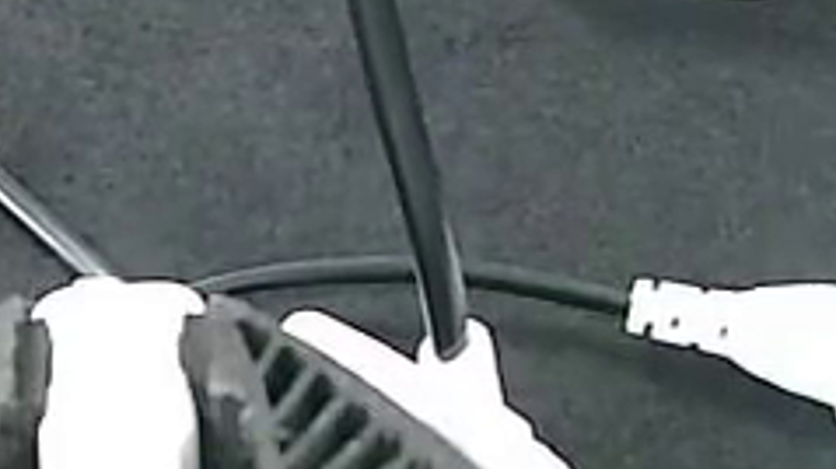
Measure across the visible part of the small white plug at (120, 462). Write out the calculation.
Physical span ≈ 1.3 cm
Endpoints: (36, 462), (201, 462)
Apparent span = 201 − 36 = 165 px
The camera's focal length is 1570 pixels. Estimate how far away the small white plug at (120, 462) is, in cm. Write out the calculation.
Distance from the camera = focal length × physical span / apparent span = 1570 × 1.3 / 165 = 12.4 cm
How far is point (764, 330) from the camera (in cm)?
22.8
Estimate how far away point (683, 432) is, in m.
0.234
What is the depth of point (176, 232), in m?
0.249
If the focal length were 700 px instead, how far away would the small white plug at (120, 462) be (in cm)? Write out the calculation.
Distance from the camera = focal length × physical span / apparent span = 700 × 1.3 / 165 = 5.5 cm
